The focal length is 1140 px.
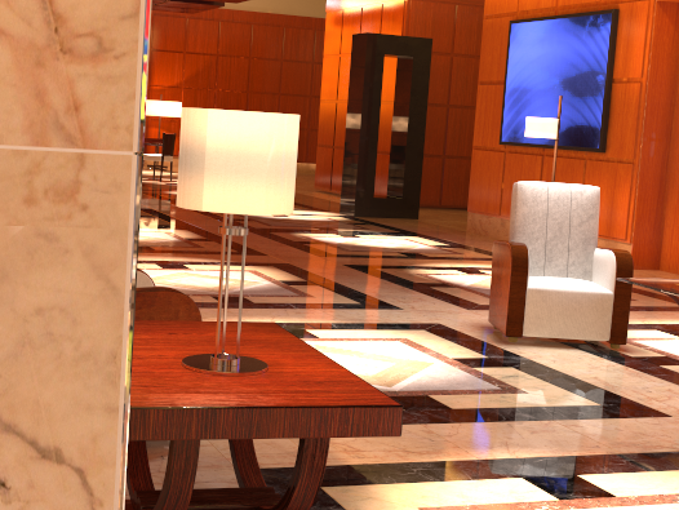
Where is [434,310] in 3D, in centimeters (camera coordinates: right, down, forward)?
(66, 39, 807)

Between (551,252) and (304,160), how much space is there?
67.5 ft

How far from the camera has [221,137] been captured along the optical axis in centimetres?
307

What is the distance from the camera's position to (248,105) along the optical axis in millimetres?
26948

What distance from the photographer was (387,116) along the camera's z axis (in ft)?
59.8

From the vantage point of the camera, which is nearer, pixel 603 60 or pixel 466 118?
pixel 603 60

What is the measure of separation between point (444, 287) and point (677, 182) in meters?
3.46

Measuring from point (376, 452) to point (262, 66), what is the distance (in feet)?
76.1

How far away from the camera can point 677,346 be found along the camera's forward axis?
7372 millimetres

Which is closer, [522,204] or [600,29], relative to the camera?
[522,204]

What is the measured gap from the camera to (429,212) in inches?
693

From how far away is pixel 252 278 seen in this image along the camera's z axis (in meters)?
8.99

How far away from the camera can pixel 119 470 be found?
1.62 metres

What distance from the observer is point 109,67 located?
1540 mm

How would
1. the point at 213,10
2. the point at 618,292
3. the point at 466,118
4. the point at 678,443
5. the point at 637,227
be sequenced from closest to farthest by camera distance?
the point at 678,443, the point at 618,292, the point at 637,227, the point at 466,118, the point at 213,10

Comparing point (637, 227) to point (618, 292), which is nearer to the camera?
point (618, 292)

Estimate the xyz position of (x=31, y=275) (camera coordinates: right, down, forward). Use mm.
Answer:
(-420, 28, 1535)

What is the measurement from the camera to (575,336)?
7.03m

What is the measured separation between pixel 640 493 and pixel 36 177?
10.6 ft

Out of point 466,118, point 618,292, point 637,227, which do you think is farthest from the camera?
point 466,118

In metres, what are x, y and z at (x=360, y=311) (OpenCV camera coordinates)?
(0.14, 0.38, 7.77)

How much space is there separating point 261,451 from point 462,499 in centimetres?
81

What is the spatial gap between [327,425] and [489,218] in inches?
447
